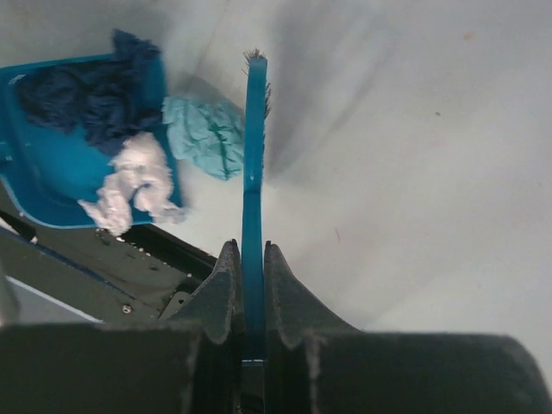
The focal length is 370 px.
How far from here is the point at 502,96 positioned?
0.22 metres

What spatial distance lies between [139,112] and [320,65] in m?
0.12

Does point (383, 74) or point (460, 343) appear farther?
point (383, 74)

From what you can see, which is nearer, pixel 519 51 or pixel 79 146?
pixel 519 51

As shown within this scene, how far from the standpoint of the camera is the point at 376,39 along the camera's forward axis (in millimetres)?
211

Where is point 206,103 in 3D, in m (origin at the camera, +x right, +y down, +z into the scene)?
(-0.045, -0.067, 0.239)

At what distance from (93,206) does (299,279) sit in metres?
0.17

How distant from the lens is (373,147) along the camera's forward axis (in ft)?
0.81

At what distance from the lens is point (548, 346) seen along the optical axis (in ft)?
1.05

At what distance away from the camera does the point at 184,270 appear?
32.7 cm

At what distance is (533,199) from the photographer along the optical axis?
0.827ft

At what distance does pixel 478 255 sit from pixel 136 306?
30.1cm

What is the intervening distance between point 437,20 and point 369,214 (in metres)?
0.13

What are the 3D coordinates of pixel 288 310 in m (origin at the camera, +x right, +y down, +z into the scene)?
(0.003, 0.022, 0.081)

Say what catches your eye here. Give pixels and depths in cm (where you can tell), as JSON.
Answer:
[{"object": "brush", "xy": [253, 155]}, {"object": "table", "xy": [451, 130], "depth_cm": 23.4}, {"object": "light-blue scrap", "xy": [205, 136], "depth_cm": 23.6}, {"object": "blue dustpan", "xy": [50, 186], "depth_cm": 27.1}]

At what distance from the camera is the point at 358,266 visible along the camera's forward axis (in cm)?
30.2

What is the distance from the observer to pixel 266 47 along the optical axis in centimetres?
22.0

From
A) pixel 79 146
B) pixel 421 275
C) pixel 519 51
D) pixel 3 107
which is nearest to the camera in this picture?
pixel 519 51
